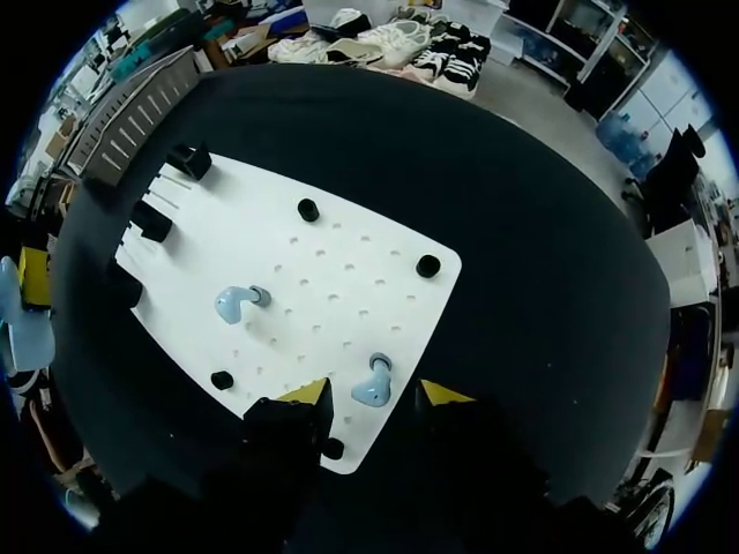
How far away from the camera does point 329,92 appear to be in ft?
0.592

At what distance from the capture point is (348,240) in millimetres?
145

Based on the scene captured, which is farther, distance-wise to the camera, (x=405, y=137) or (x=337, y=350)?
(x=405, y=137)

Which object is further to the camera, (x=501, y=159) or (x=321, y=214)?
(x=501, y=159)

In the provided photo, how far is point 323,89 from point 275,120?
0.062 m

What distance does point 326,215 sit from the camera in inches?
5.81

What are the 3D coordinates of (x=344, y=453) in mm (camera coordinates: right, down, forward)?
(-18, 99, 123)

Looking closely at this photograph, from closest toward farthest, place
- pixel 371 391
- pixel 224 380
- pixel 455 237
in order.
pixel 371 391 → pixel 224 380 → pixel 455 237

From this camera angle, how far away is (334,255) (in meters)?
0.143

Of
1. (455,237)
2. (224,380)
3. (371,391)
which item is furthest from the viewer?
(455,237)

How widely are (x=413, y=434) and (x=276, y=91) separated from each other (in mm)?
337

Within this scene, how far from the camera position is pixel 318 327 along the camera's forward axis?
136 mm

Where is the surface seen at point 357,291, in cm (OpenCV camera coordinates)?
(-1.0, 0.1, 14.0)

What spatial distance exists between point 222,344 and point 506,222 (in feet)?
0.709

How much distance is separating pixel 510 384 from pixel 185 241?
259 mm

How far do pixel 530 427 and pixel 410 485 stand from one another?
0.097m

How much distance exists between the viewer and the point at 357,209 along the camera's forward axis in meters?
0.148

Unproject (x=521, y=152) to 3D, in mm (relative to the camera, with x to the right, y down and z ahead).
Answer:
(138, -129, 172)

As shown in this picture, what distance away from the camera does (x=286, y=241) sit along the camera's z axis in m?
0.144

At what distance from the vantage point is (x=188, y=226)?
146mm

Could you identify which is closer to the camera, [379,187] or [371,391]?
[371,391]

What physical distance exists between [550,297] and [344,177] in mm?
176

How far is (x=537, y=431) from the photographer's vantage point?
0.131 m
